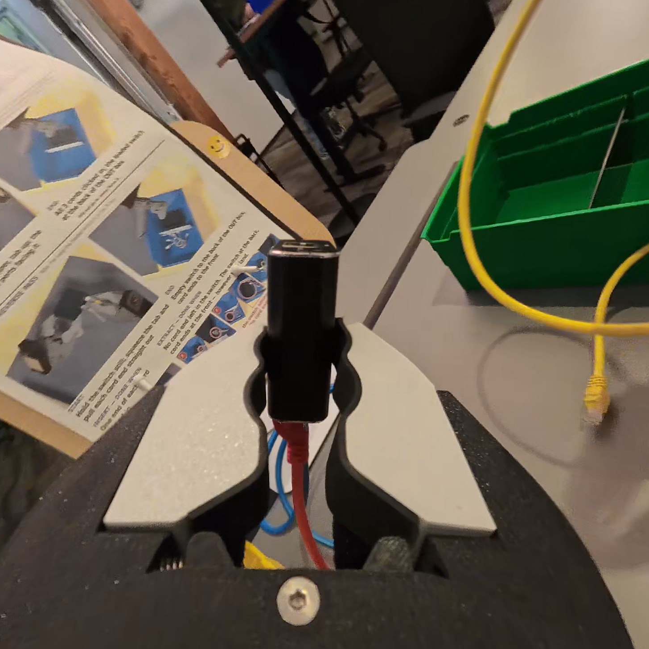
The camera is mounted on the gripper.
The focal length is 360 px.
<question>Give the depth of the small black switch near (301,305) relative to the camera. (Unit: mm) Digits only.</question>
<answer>110</answer>
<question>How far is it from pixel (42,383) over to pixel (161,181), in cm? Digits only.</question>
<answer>21.6</answer>
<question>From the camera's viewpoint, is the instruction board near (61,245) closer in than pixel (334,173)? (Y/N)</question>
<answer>Y</answer>
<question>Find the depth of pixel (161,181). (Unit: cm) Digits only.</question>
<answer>35.6</answer>
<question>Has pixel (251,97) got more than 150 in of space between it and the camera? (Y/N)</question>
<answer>Y</answer>
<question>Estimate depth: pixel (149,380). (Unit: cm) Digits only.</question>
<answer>31.8</answer>
